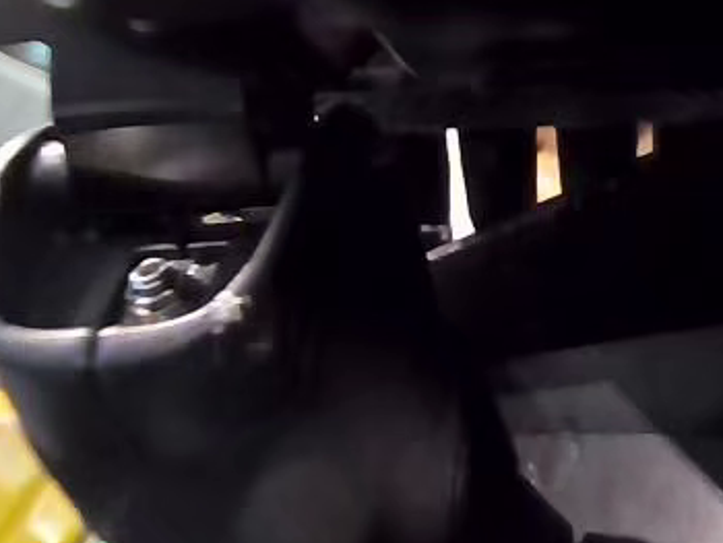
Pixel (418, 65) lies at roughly 0.07 meters from the camera.
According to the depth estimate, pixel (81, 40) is 0.07 meters from the camera.
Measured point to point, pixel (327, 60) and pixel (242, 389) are 0.04 meters apart.
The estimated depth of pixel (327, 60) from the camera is 0.07 meters.
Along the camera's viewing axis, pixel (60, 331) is 0.07 meters out.
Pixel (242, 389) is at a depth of 0.07 meters.
